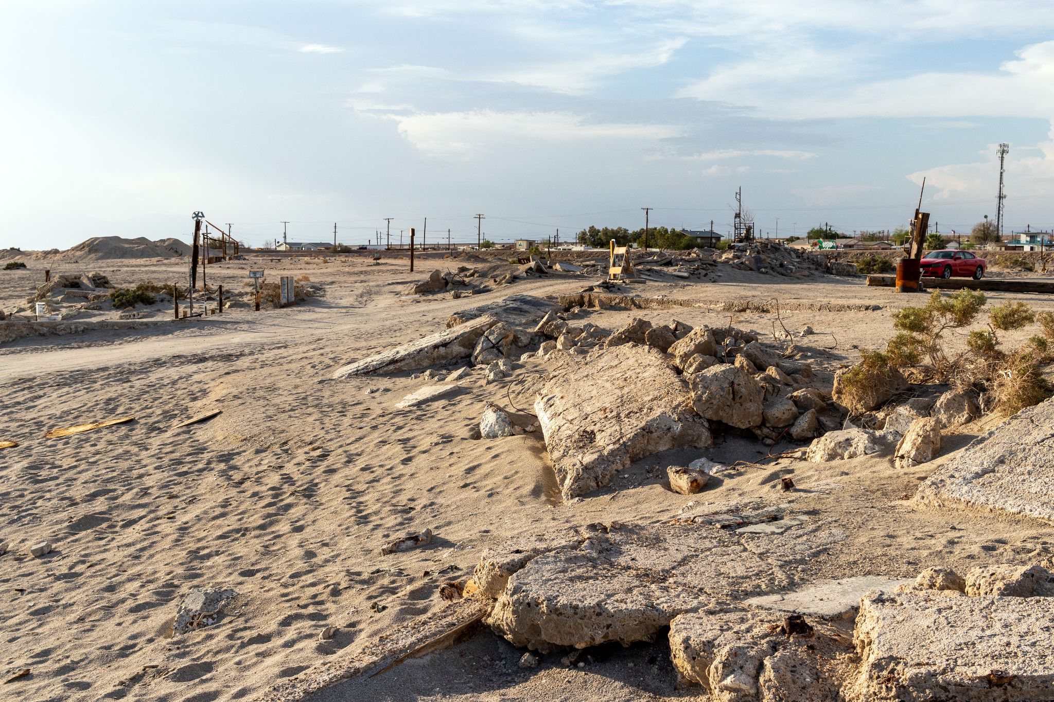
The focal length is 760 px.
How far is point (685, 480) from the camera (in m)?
5.750
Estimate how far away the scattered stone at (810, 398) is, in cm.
667.2
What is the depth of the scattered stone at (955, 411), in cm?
567.2
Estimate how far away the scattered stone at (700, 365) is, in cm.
718.4
